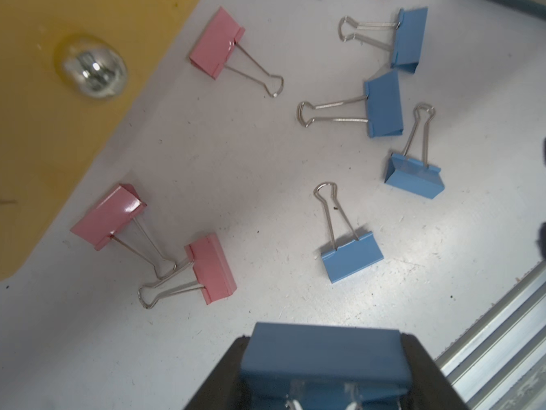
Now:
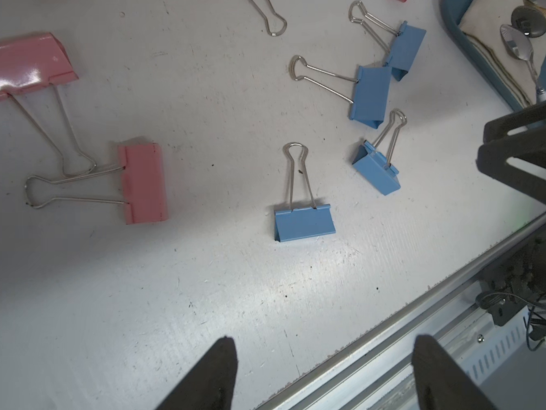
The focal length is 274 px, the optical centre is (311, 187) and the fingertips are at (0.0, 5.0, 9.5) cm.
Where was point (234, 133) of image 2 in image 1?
[267, 197]
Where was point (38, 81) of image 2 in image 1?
[124, 220]
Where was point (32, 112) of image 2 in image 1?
[127, 241]
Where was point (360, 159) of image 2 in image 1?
[392, 175]
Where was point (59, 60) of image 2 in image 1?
[131, 200]
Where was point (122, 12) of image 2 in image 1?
[159, 139]
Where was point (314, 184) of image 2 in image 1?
[352, 215]
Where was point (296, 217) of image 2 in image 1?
[342, 254]
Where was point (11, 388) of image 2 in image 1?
out of view
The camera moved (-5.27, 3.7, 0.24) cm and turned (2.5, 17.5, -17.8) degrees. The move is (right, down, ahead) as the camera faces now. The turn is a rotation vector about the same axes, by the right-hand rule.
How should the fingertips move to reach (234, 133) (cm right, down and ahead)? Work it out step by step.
Match in image 1: (267, 197)
Lens distortion: small
Without the rotation = (267, 197) rotated by (-2.5, -17.5, 17.8) degrees = (172, 181)
Parallax in x = 172 - 234 = -62 px
Pixels from centre = 172 - 311 = -139 px
Depth = (focal length × move right - pixels from centre × move ahead) / parallax = (274 × (-5.27) - (-139) × 0.24) / (-62) = (-1443.98 - (-33.36)) / (-62) = -1410.62 / (-62) = 22.8 cm
Right of the camera ≈ -6.4 cm
Down from the camera ≈ -4.2 cm
Offset = (right, down, depth) - fingertips = (-6.4, -4.2, 22.8) - (0.0, 5.0, 9.5) = (-6.4, -9.2, 13.3) cm
Would closing now pinch that exact spot? no
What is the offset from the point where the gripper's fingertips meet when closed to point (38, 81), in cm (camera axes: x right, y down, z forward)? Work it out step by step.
Match in image 1: (124, 220)
Lens distortion: small
Without the rotation = (124, 220) rotated by (-2.5, -17.5, 17.8) degrees = (-41, 150)
Parallax in x = -41 - 38 = -79 px
Pixels from centre = -41 - 311 = -352 px
Depth = (focal length × move right - pixels from centre × move ahead) / parallax = (274 × (-5.27) - (-352) × 0.24) / (-79) = (-1443.98 - (-84.48)) / (-79) = -1359.5 / (-79) = 17.2 cm
Right of the camera ≈ -17.3 cm
Down from the camera ≈ -6.3 cm
Offset = (right, down, depth) - fingertips = (-17.3, -6.3, 17.2) - (0.0, 5.0, 9.5) = (-17.3, -11.3, 7.7) cm
Would closing now pinch that exact spot? no
